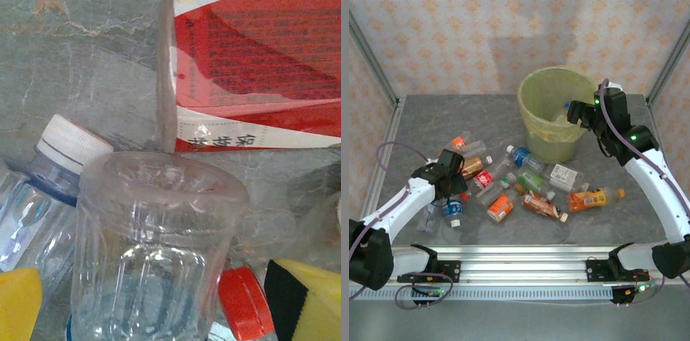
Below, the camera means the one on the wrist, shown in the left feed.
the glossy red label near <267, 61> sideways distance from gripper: 3.8 centimetres to the right
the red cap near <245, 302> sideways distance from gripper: 4.2 centimetres to the right
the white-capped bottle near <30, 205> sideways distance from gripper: 5.0 centimetres to the left
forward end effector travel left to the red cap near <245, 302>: 2.0 centimetres
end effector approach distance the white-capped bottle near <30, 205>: 2.8 centimetres
